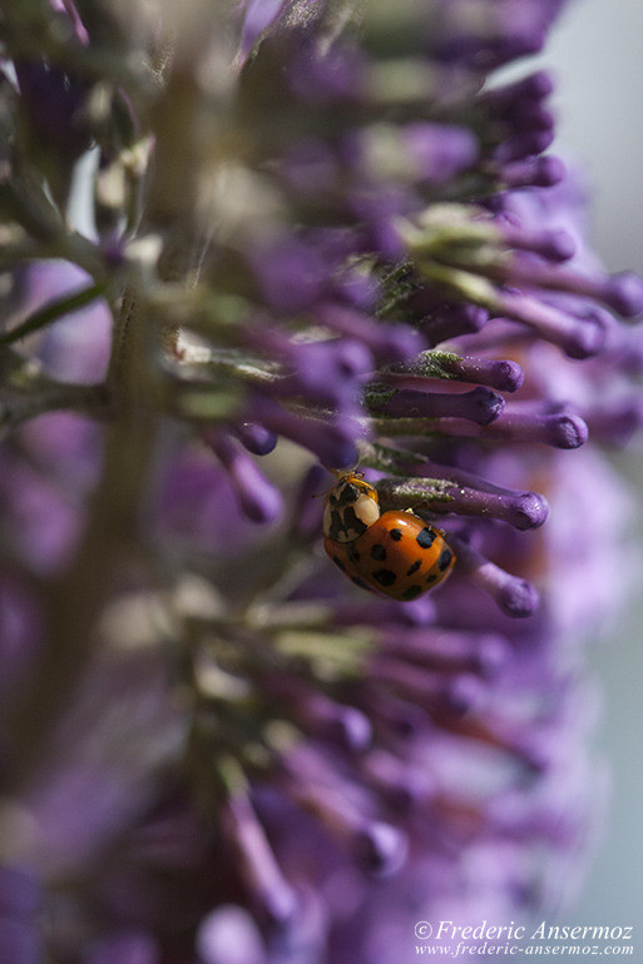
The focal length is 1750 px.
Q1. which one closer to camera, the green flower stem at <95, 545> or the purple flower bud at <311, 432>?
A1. The purple flower bud.

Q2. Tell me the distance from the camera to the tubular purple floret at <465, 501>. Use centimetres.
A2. 8.6 cm.

